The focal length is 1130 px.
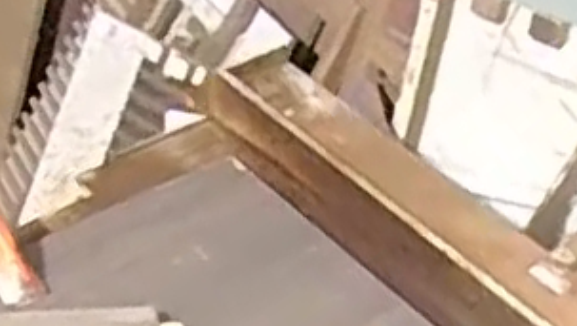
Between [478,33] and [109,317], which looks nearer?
[109,317]

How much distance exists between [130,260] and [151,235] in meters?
0.03

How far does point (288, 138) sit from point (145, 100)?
0.65 metres

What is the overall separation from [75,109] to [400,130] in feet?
1.70

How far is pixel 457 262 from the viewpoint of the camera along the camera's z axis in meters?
0.85

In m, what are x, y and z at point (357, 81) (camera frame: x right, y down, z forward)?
(0.087, -0.104, 1.456)

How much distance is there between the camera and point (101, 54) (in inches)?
62.66

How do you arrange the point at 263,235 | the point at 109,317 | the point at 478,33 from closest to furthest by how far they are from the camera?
the point at 109,317
the point at 263,235
the point at 478,33

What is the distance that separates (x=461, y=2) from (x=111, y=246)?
55.6cm

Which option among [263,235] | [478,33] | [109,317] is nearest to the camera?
[109,317]

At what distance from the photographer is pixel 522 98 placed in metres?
1.26

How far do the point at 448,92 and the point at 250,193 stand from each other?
0.46 m

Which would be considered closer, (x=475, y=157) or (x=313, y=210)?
(x=313, y=210)

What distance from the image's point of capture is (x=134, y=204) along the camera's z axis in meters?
0.92

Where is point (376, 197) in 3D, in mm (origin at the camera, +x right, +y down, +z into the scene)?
(69, 27, 897)

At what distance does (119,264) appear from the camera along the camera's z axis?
0.86 metres

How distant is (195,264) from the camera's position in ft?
2.79

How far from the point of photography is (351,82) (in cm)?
146.2

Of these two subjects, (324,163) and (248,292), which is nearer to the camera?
(248,292)

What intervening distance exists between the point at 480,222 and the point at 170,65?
70.6 centimetres

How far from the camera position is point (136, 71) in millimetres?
1559

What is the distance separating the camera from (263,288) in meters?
0.84

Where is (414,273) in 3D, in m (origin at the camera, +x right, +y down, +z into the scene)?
(0.098, 0.086, 0.886)
